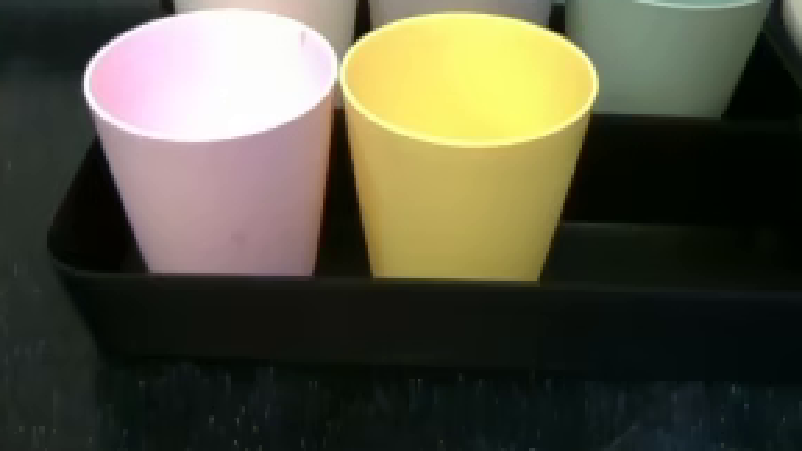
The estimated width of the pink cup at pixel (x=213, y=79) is 0.065 meters.
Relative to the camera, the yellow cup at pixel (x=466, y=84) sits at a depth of 0.308 meters.
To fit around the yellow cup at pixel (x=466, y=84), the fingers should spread 0.065 meters.
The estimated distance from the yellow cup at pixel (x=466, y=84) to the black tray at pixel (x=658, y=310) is 0.096 meters.
